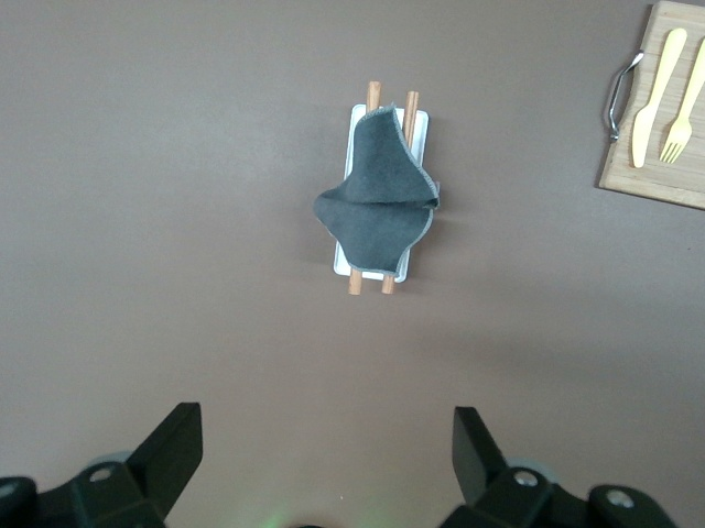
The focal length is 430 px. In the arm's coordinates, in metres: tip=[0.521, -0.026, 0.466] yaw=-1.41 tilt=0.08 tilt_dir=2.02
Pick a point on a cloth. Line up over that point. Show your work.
Cloth: pixel (378, 213)
Spot straight below the gripper: (373, 276)
Offset right in the picture ≈ 0.011 m
Offset up in the picture ≈ 0.087 m
Picture right, in the arm's axes = (cos(yaw), sin(yaw)) = (cos(-1.41), sin(-1.41)) = (0.160, -0.987)
Picture up, in the arm's axes = (-sin(yaw), cos(yaw)) = (0.987, 0.160)
Move = offset right × picture right + offset up × picture up = 0.011 × (0.160, -0.987) + 0.087 × (0.987, 0.160) = (0.088, 0.003) m
Goal = tip + move = (0.521, -0.026) + (0.088, 0.003) = (0.609, -0.023) m
Distance to move = √(0.088² + 0.003²) = 0.088 m
Lined up before the move (within 0.02 m)? 0.088 ≥ 0.02, so no
